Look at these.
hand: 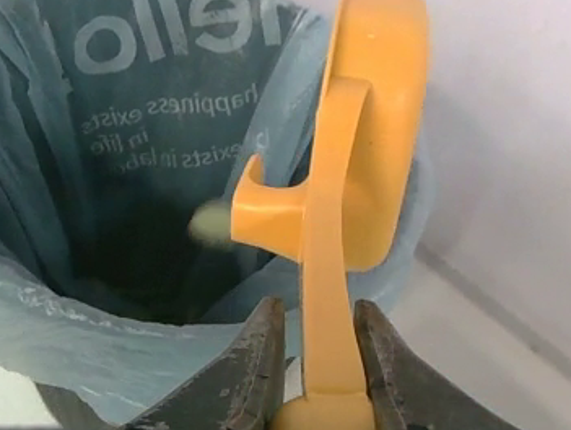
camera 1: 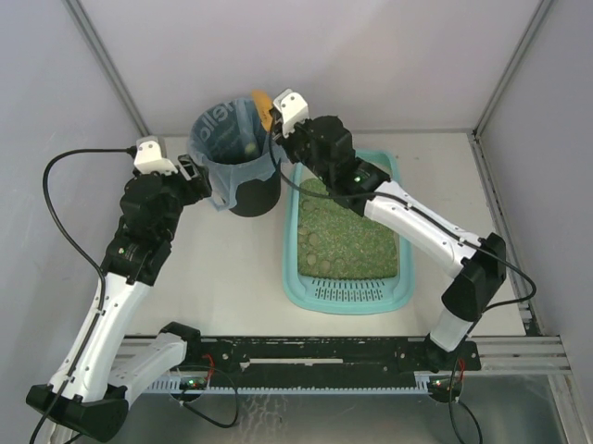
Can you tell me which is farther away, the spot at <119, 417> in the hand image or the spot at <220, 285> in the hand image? spot at <220, 285> in the hand image
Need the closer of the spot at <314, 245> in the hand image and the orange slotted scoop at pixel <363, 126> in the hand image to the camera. spot at <314, 245> in the hand image
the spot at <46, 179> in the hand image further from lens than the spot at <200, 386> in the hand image Yep.
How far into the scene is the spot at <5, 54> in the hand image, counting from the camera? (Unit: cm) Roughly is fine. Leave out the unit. 34
